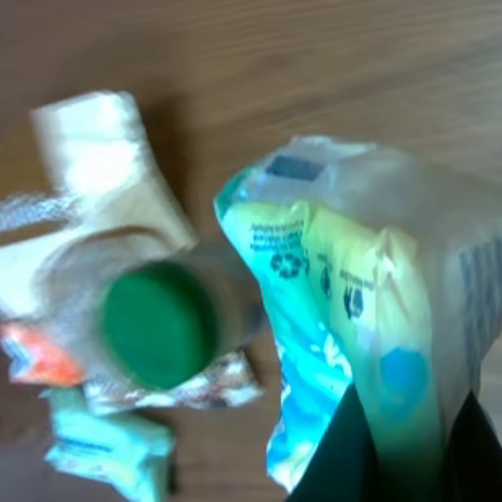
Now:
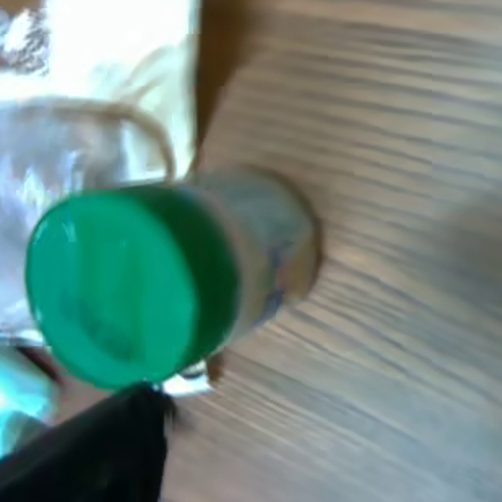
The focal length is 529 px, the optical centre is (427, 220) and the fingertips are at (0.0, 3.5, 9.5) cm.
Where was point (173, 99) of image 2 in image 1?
[155, 210]
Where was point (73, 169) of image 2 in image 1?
[116, 273]
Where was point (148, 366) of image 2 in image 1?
[177, 367]
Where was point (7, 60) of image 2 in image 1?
[60, 224]
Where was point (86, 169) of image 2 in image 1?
[123, 270]
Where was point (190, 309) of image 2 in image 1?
[183, 324]
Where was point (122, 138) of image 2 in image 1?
[134, 244]
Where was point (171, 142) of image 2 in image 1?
[168, 235]
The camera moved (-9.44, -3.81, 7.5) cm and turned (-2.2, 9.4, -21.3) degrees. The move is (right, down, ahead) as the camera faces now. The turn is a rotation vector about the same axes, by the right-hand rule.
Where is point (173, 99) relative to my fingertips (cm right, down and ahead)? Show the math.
Match in image 1: (155, 210)
Lens distortion: small
Without the rotation = (155, 210) rotated by (2.2, -9.4, 21.3) degrees = (64, 62)
Parallax in x = 64 - 173 = -109 px
Pixels from centre = 64 - 427 = -363 px
Depth = (focal length × move right - pixels from centre × move ahead) / parallax = (529 × (-9.44) - (-363) × 7.5) / (-109) = (-4993.76 - (-2722.5)) / (-109) = -2271.26 / (-109) = 20.8 cm
Right of the camera = (x - centre x) × depth / focal length = (173 - 427) × 20.8 / 529 = -10.0 cm
Down from the camera = (y - centre y) × depth / focal length = (99 - 220) × 20.8 / 529 = -4.8 cm
From the fingertips = (right, down, depth) - fingertips = (-10.0, -4.8, 20.8) - (0.0, 3.5, 9.5) = (-10.0, -8.3, 11.3) cm
Between the fingers? no
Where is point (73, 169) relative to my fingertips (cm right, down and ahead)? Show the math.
Match in image 1: (116, 273)
Lens distortion: small
Without the rotation = (116, 273) rotated by (2.2, -9.4, 21.3) degrees = (-7, 110)
Parallax in x = -7 - 73 = -80 px
Pixels from centre = -7 - 427 = -434 px
Depth = (focal length × move right - pixels from centre × move ahead) / parallax = (529 × (-9.44) - (-434) × 7.5) / (-80) = (-4993.76 - (-3255)) / (-80) = -1738.76 / (-80) = 21.7 cm
Right of the camera = (x - centre x) × depth / focal length = (73 - 427) × 21.7 / 529 = -14.5 cm
Down from the camera = (y - centre y) × depth / focal length = (169 - 220) × 21.7 / 529 = -2.1 cm
From the fingertips = (right, down, depth) - fingertips = (-14.5, -2.1, 21.7) - (0.0, 3.5, 9.5) = (-14.5, -5.6, 12.2) cm
Between the fingers? no
